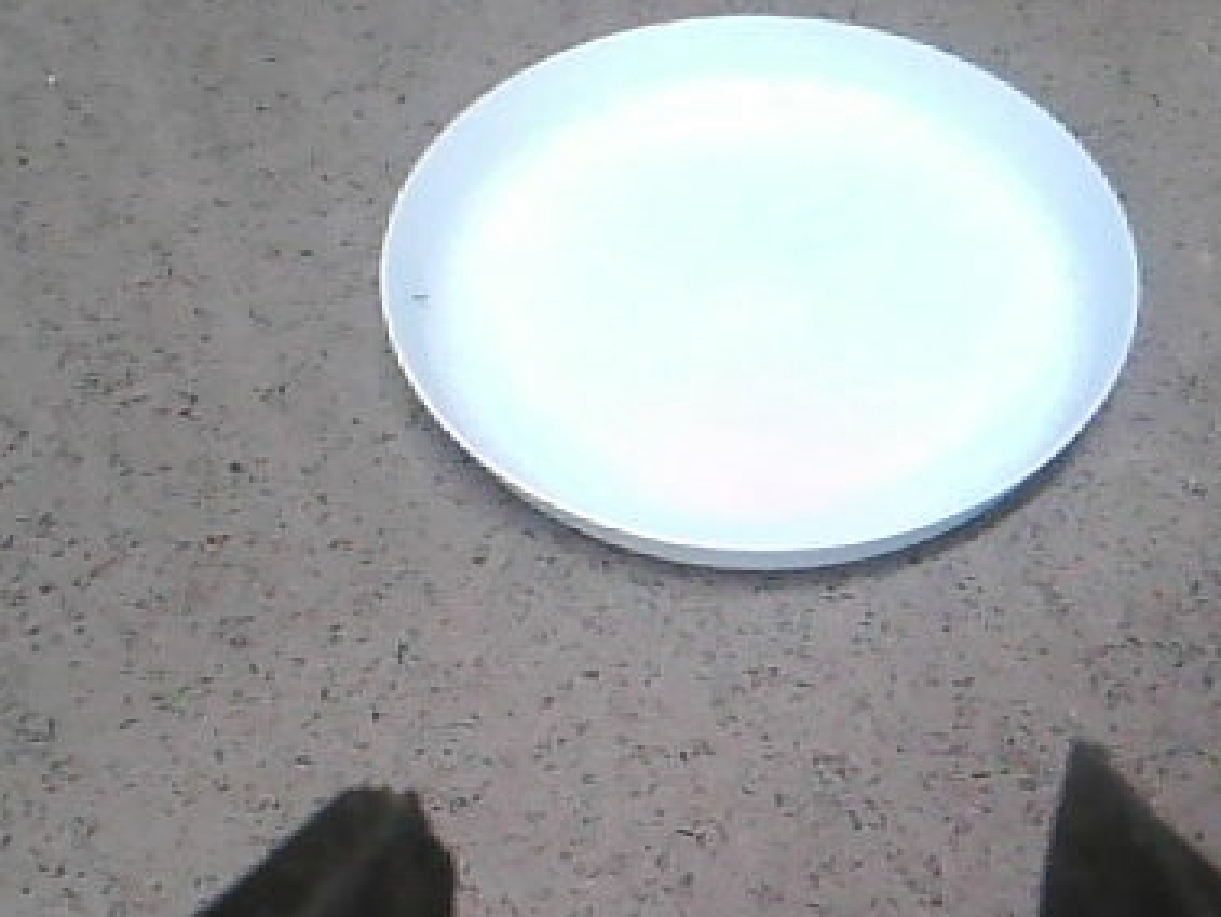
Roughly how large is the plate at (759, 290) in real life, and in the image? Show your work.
Real size ≈ 18.2 cm
Edge pixels: (383, 293), (1135, 293)
Size in the image = 1135 - 383 = 752 px
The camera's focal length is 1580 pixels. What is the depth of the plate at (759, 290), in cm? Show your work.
Depth = focal length * real size / size in the image = 1580 * 18.2 / 752 = 38.2 cm
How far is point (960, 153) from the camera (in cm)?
42.8
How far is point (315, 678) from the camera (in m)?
0.338
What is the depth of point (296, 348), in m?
0.396
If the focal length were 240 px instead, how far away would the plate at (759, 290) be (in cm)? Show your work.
Depth = focal length * real size / size in the image = 240 * 18.2 / 752 = 5.8 cm
